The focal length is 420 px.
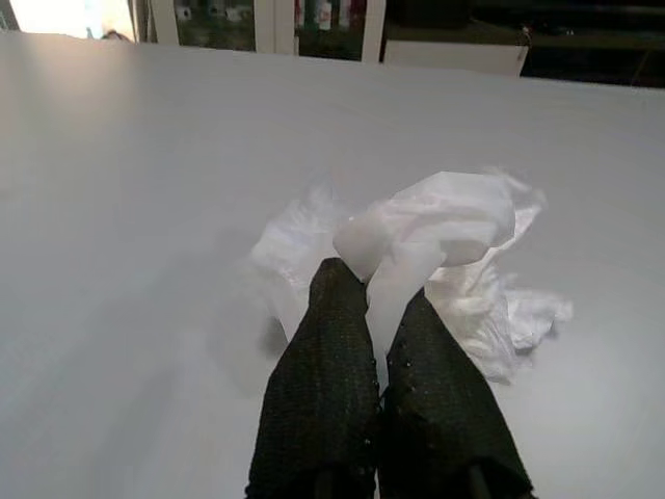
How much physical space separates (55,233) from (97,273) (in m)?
0.047

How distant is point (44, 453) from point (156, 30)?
1.248m

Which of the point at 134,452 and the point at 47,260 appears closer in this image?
the point at 134,452

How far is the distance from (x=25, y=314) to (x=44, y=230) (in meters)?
0.066

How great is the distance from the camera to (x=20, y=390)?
0.167m

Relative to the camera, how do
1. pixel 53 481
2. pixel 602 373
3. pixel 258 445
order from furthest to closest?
pixel 602 373 → pixel 53 481 → pixel 258 445

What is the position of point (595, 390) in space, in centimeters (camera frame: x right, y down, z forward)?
(11.6, 6.4, 18.4)

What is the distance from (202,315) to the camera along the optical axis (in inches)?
7.93

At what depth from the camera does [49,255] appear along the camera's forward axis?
0.227 metres

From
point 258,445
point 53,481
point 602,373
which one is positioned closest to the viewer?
point 258,445

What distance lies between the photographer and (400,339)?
66mm

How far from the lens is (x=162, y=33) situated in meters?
1.150

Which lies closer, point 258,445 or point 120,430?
point 258,445

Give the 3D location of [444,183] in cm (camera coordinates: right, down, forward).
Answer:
(2.6, -1.4, 9.7)

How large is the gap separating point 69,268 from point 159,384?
0.093 meters

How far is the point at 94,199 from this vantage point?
268 mm

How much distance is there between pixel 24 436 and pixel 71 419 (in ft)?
0.049

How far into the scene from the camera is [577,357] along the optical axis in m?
0.196

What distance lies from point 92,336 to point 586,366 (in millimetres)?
225

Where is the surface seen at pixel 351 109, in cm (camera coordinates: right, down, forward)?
(2.0, -13.6, 42.3)

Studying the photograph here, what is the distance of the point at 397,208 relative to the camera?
9.3 cm

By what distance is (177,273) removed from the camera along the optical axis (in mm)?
222

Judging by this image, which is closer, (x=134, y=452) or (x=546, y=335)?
(x=134, y=452)
